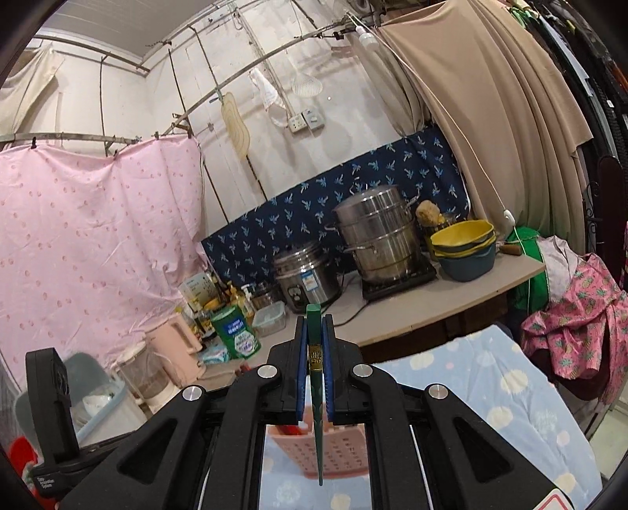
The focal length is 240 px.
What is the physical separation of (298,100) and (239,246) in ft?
2.91

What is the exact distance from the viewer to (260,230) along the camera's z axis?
4.093 ft

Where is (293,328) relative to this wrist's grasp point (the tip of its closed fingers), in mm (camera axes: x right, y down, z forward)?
(-88, 216, 803)

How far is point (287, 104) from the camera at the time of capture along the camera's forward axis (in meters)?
1.12

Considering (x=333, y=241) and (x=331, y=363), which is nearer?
(x=331, y=363)

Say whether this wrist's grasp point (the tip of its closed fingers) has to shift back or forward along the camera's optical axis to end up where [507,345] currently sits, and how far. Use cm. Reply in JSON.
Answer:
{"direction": "forward", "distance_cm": 25.9}

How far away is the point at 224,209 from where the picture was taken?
1361 millimetres

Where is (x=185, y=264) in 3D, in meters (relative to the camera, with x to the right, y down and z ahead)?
(-0.706, 0.004, 1.195)

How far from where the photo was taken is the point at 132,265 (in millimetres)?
837

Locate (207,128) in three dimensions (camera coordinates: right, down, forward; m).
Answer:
(-0.666, -0.837, 1.224)

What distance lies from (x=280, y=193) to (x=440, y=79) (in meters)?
0.96

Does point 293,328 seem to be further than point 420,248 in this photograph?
Yes

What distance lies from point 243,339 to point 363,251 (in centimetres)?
52.3

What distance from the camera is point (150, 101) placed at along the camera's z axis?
47.82 inches

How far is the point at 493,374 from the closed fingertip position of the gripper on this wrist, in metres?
0.45

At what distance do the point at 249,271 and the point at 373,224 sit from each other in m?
0.83

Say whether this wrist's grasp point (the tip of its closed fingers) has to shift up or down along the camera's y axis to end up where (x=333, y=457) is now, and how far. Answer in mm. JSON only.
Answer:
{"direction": "down", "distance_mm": 250}

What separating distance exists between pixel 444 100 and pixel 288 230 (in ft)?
3.25

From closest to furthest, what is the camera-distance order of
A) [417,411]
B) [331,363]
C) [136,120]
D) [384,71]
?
1. [417,411]
2. [331,363]
3. [384,71]
4. [136,120]

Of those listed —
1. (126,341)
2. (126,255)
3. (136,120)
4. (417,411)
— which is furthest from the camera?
(136,120)

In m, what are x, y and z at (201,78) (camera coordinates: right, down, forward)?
(-0.763, -1.236, 1.136)

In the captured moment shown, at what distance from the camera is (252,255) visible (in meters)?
1.31

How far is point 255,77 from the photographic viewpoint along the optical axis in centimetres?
92.0

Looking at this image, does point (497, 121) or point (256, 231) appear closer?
point (497, 121)

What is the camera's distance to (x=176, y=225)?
111.5 centimetres

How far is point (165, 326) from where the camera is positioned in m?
0.70

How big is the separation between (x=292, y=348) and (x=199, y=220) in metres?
1.41
